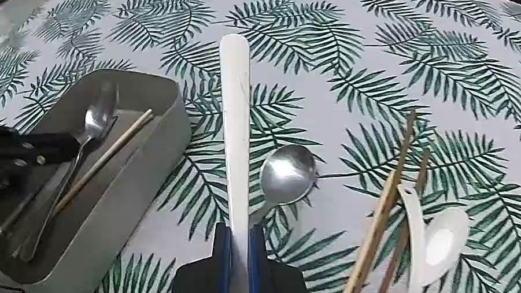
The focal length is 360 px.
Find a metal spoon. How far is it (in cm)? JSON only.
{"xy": [290, 171], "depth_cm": 26.6}
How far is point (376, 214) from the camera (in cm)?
25.1
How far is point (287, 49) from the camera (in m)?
0.404
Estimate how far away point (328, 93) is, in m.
0.351
